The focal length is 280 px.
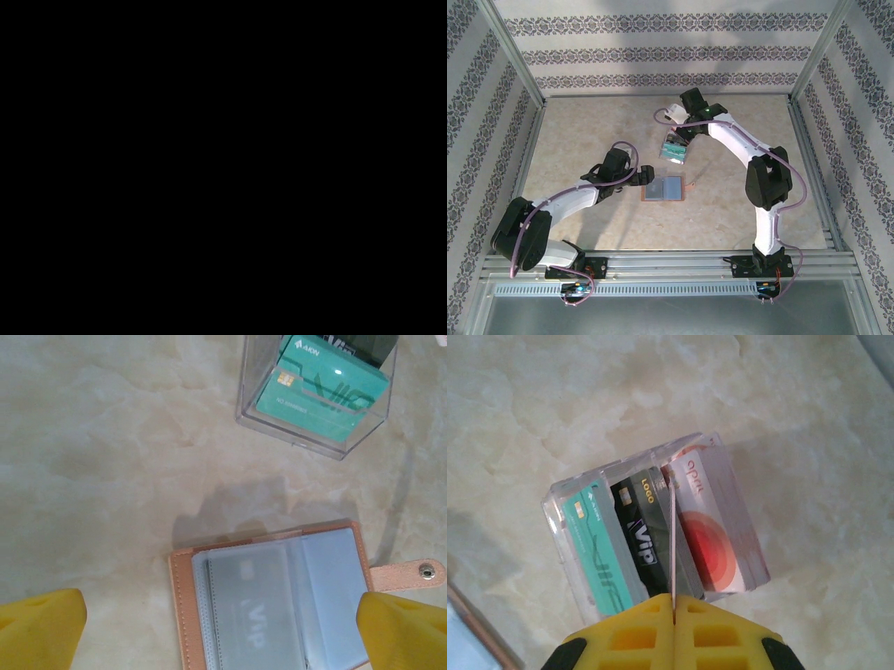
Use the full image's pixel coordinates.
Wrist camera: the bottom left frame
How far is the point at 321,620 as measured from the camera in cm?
18.5

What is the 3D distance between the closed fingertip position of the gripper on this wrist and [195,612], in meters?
0.076

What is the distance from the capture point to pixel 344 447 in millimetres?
236

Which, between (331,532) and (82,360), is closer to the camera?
(82,360)

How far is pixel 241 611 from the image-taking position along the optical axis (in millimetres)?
167

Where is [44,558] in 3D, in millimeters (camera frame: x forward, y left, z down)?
(142, 91, 28)

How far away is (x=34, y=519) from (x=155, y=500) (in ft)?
0.213

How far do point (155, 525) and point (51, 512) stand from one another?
0.185ft

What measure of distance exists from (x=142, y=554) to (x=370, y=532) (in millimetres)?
193

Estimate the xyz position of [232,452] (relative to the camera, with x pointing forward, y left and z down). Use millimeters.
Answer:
(200, -10, -38)

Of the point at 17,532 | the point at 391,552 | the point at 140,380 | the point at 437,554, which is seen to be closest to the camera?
the point at 17,532

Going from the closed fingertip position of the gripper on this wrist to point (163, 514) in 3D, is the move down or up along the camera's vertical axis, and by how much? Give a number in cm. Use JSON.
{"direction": "up", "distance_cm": 2.8}

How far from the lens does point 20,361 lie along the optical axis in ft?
0.514

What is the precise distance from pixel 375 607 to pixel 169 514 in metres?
0.122

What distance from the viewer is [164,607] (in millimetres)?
160

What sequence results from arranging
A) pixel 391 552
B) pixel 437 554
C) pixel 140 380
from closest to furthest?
1. pixel 140 380
2. pixel 391 552
3. pixel 437 554

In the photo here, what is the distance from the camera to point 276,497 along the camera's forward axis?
0.677ft

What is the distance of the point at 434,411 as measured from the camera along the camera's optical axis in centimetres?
32.0

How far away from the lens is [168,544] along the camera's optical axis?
0.552ft

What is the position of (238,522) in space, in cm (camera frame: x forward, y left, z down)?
(19.0, -1.4, 1.2)

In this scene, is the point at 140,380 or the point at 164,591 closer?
the point at 164,591

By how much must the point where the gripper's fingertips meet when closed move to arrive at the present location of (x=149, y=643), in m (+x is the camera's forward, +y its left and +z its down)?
(0.059, 0.039, 0.044)

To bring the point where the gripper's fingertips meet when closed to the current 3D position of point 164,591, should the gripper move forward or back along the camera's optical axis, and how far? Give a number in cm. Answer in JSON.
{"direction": "forward", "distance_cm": 6.8}

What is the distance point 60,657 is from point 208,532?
0.110 metres

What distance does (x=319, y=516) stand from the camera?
21.9cm

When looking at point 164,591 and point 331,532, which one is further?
point 331,532

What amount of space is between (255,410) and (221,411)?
25mm
